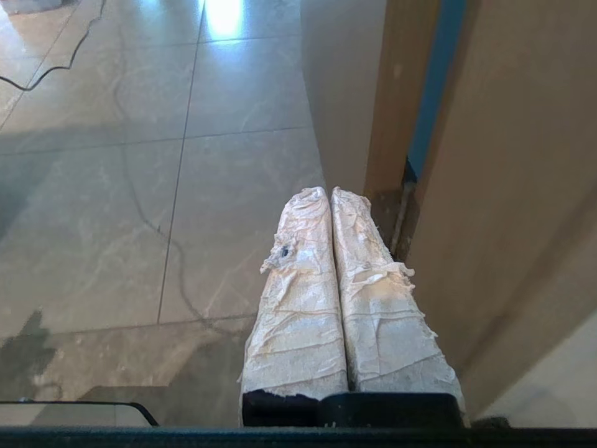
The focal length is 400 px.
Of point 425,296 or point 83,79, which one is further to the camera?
point 83,79

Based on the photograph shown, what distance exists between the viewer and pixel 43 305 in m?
0.851

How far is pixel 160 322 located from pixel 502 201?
0.700 m

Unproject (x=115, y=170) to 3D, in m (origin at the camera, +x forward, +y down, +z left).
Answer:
(1.122, -0.151, 0.517)

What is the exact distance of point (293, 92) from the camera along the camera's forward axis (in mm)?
1348

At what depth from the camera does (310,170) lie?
110.2 cm

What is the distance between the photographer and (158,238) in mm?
962

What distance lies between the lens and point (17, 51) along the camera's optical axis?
1.594 m

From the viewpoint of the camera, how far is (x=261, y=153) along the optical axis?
3.784ft

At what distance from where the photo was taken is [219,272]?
897 mm

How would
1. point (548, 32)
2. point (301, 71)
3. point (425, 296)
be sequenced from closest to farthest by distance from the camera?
1. point (548, 32)
2. point (425, 296)
3. point (301, 71)

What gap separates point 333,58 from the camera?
29.28 inches

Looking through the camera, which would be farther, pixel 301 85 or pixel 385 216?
pixel 301 85

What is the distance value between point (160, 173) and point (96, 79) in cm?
61.6

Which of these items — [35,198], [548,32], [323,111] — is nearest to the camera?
[548,32]

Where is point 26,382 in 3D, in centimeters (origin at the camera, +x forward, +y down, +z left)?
(74.6, 30.2, 51.8)

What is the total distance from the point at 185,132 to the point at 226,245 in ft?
1.538

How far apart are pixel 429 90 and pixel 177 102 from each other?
1063mm

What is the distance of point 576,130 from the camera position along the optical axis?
255mm

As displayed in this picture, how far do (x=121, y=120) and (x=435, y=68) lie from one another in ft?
3.646

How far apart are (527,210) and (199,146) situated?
1012 millimetres

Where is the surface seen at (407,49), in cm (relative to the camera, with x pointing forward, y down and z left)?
(43.8, -19.1, -11.9)

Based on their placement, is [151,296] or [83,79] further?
[83,79]
